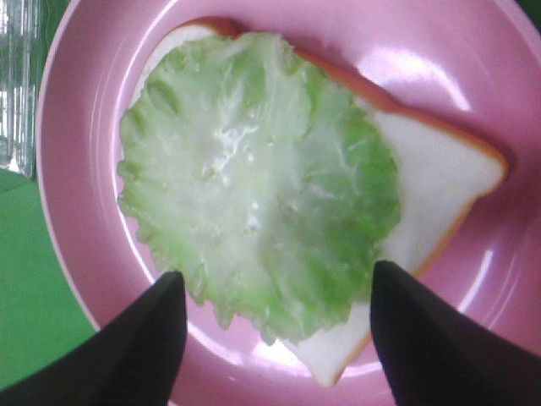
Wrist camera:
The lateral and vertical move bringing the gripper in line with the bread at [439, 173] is five centimetres right and three centimetres up.
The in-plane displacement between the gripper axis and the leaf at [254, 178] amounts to one centimetre left and two centimetres up.
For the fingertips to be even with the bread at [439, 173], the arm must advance two centimetres.
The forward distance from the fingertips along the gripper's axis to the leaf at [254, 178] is four centimetres.
